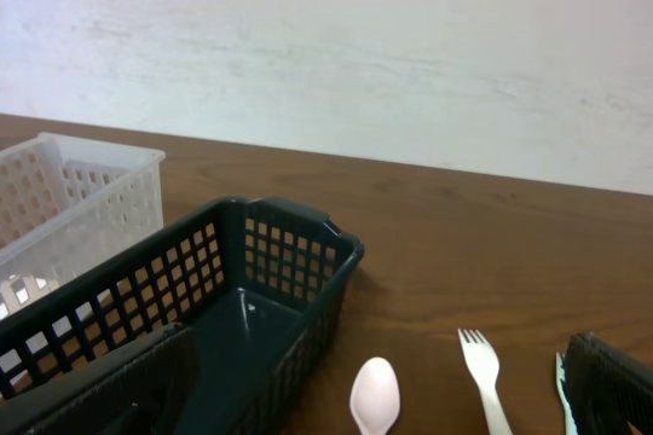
what's the in-plane offset to the fork at (x=484, y=367) from the tool tip's line
A: left by 0.080 m, down by 0.157 m
B: right by 0.080 m, up by 0.157 m
C: right by 0.080 m, down by 0.157 m
D: left by 0.080 m, up by 0.157 m
-> C
Self-check: in my camera frame, up or down to aim at the spoon at (x=375, y=395)?
A: down
B: up
-> A
Question for the scene: gripper goes 0.2 m ahead in its facing direction — is the spoon at (x=375, y=395) still beyond it?
A: No
B: Yes
-> A
